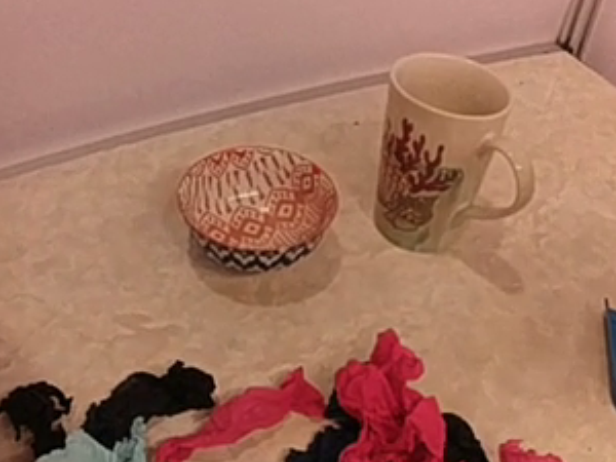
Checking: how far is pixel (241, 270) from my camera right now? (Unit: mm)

548 mm, roughly.

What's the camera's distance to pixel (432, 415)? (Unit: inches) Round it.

Around 16 in.

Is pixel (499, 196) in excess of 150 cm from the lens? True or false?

false

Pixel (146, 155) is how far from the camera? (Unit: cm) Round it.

Maybe 64 cm.

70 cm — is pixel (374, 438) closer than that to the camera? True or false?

true

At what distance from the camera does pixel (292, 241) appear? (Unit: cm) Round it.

About 55 cm from the camera.

